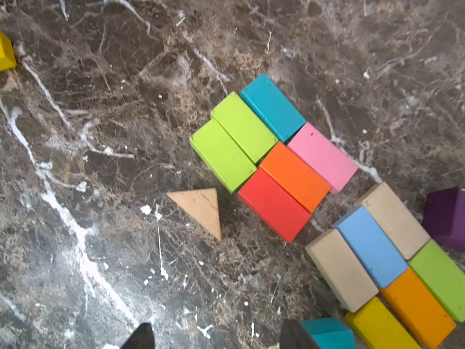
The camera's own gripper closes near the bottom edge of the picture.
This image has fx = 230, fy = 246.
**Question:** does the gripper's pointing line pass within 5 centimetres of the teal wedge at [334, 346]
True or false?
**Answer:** False

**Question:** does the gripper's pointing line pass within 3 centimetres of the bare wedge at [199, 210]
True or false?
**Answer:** True

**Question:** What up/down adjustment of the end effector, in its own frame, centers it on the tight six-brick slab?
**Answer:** 1.6 centimetres up

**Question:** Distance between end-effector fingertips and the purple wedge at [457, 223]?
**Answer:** 21.5 centimetres

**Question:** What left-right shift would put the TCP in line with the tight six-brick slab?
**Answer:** 6.5 centimetres right

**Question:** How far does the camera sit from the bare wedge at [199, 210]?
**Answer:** 18.3 centimetres

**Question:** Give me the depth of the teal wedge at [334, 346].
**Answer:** 17.0 centimetres

